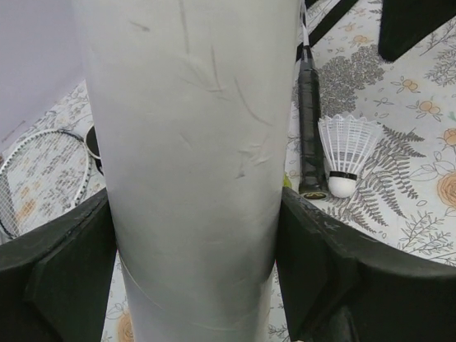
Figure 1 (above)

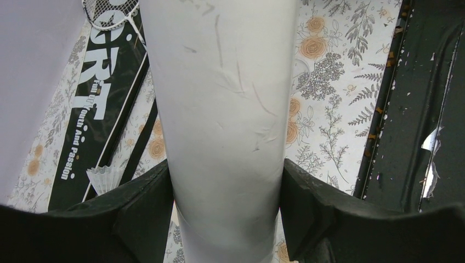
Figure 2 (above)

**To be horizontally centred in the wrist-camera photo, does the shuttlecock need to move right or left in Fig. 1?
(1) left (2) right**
1

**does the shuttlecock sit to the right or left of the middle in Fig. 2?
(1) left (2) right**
1

